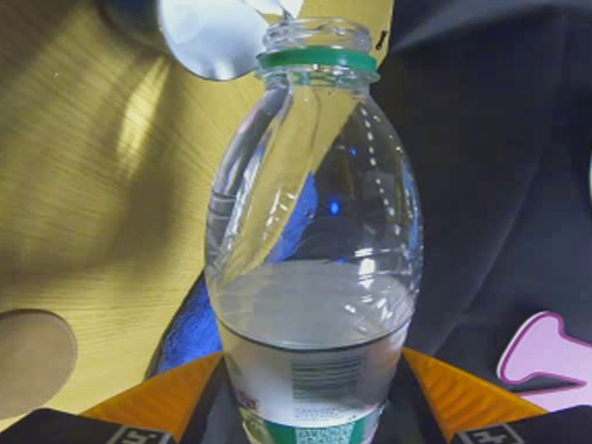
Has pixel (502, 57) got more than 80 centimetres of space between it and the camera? nope
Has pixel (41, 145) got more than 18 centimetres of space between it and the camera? nope
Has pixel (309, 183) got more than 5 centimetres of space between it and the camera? yep
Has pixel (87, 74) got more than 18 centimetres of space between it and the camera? nope
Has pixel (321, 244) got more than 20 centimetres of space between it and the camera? nope
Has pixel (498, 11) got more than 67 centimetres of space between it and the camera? nope
